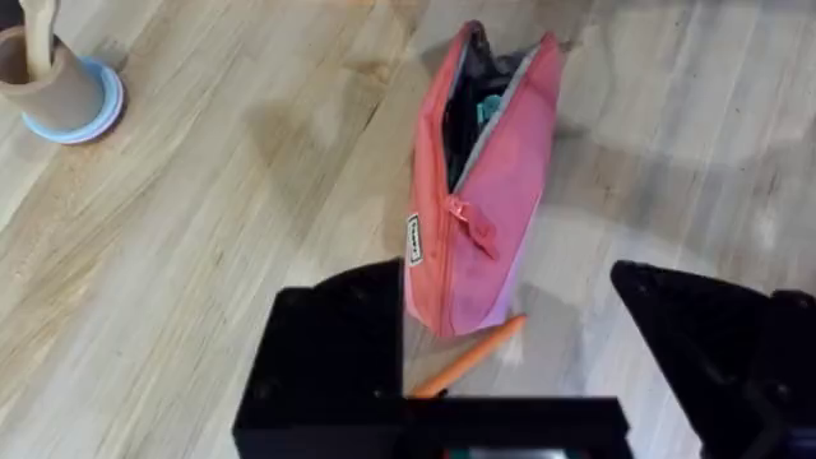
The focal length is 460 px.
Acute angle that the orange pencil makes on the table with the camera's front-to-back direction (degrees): 51°
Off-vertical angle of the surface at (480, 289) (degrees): 37°
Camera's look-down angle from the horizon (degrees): 75°
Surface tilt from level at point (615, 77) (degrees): 0°
